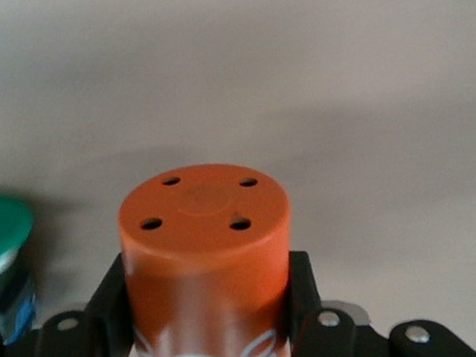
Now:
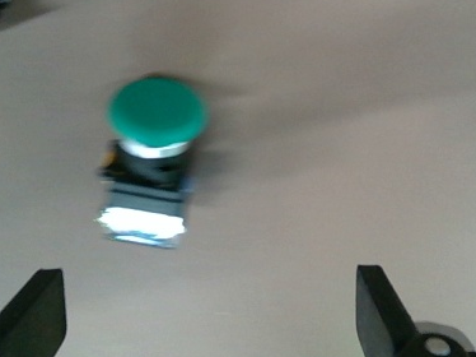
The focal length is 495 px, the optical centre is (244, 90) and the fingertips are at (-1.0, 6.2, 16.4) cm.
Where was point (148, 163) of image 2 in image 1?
out of view
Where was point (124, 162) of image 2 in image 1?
out of view
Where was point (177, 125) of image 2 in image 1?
out of view
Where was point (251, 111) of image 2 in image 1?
[94, 225]
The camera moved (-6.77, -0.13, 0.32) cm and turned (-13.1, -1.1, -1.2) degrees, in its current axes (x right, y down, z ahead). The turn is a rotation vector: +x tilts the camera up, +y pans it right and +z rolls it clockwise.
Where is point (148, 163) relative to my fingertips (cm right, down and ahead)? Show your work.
In image 1: out of view, so can't triangulate
Depth by eye ≈ 20.5 cm
Right of the camera = (x - centre x) · depth / focal length = (148 - 244) · 20.5 / 495 = -4.0 cm
Down from the camera = (y - centre y) · depth / focal length = (163 - 90) · 20.5 / 495 = 3.0 cm
Offset = (right, down, depth) - fingertips = (-4.0, 3.0, 20.5) - (-1.0, 6.2, 16.4) = (-3.0, -3.2, 4.1) cm
Between the fingers? no
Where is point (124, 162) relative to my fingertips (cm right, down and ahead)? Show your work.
In image 1: out of view, so can't triangulate
Depth by eye ≈ 21.4 cm
Right of the camera = (x - centre x) · depth / focal length = (124 - 244) · 21.4 / 495 = -5.2 cm
Down from the camera = (y - centre y) · depth / focal length = (162 - 90) · 21.4 / 495 = 3.1 cm
Offset = (right, down, depth) - fingertips = (-5.2, 3.1, 21.4) - (-1.0, 6.2, 16.4) = (-4.2, -3.1, 5.0) cm
Between the fingers? no
